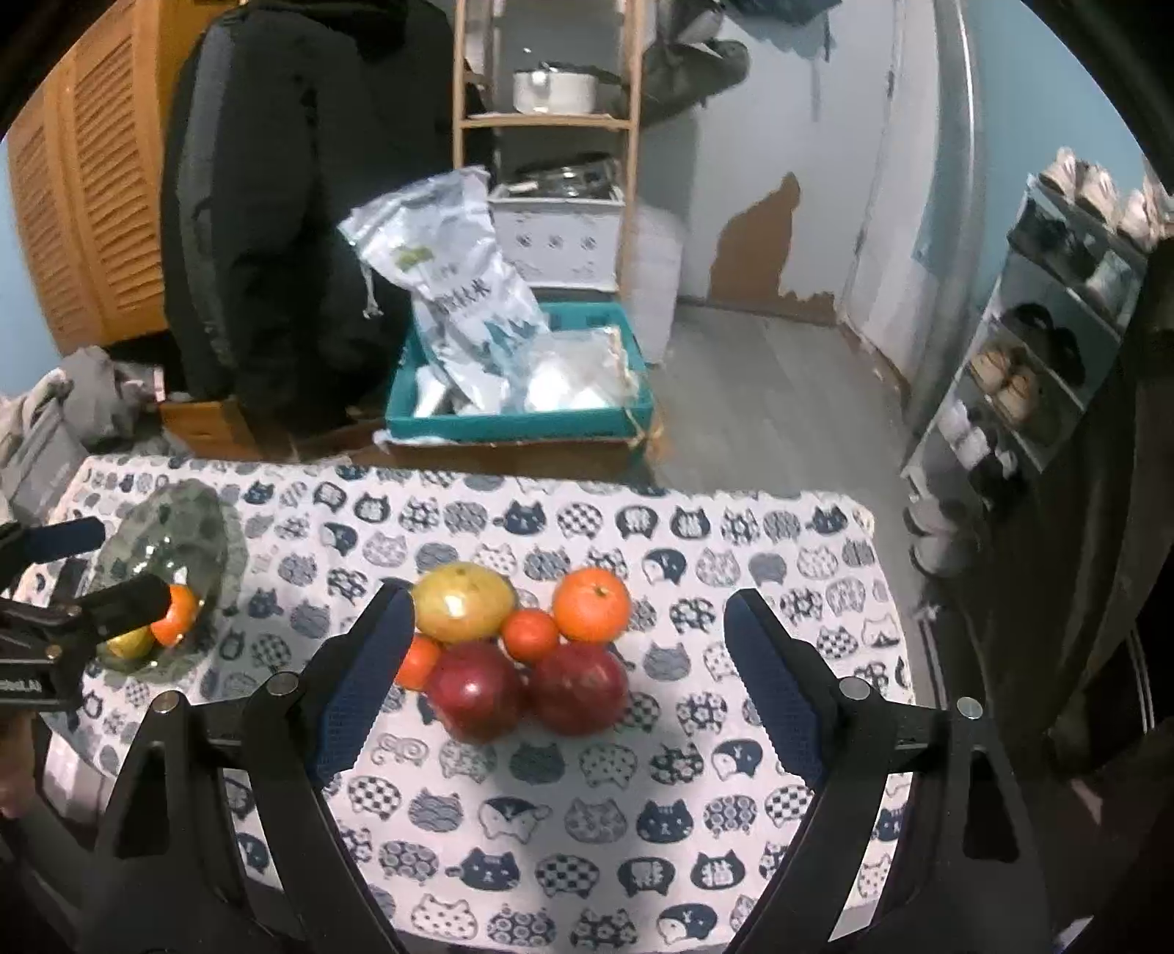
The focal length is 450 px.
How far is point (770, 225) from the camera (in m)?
1.318
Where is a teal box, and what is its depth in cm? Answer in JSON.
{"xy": [609, 422], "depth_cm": 56.7}
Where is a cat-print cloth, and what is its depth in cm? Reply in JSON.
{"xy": [642, 836], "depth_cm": 23.7}
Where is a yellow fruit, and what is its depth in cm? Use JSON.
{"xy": [462, 601], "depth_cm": 31.0}
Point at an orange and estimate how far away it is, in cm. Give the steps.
Pixel: (593, 604)
Edges: (553, 602), (630, 607)
Size in pixels = sqrt((630 - 553)^2 + (607 - 602)^2) = 77 px
Physical size: about 5.8 cm
Depth = focal length * physical size / size in pixels = 450 * 5.8 / 77 = 33.9 cm
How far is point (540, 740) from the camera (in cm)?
29.5
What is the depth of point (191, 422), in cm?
80.8
